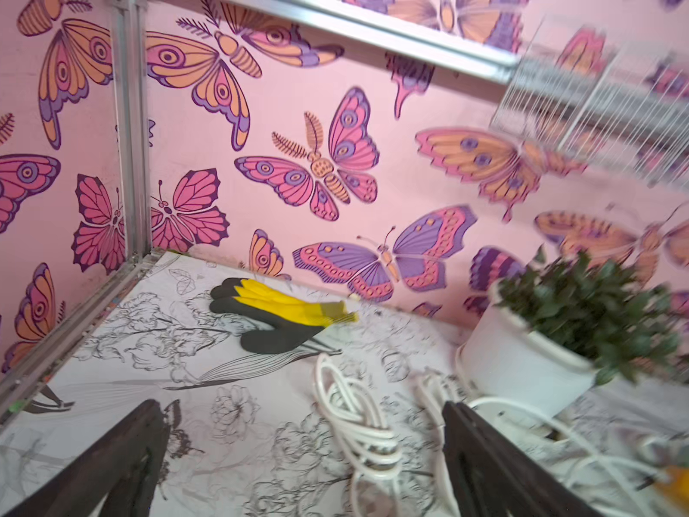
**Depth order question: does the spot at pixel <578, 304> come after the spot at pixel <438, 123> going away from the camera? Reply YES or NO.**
NO.

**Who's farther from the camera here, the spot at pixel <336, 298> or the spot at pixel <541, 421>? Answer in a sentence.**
Of the spot at pixel <336, 298> and the spot at pixel <541, 421>, the one with the larger depth is the spot at pixel <336, 298>.

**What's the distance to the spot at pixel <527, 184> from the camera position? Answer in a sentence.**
In this image, the depth of the spot at pixel <527, 184> is roughly 516 mm.

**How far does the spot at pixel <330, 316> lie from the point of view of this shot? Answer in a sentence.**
The spot at pixel <330, 316> lies at roughly 454 mm from the camera.

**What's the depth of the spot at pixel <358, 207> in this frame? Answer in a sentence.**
The distance between the lens and the spot at pixel <358, 207> is 501 mm.

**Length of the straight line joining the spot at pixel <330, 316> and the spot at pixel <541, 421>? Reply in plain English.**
Straight-line distance, the spot at pixel <330, 316> to the spot at pixel <541, 421>: 297 mm.

